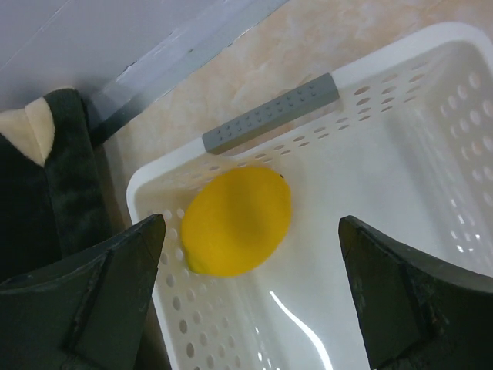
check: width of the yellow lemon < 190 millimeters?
yes
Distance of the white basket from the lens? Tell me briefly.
The depth of the white basket is 214 millimeters.
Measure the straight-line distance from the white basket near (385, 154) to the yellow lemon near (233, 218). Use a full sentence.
distance from the white basket to the yellow lemon is roughly 117 millimeters
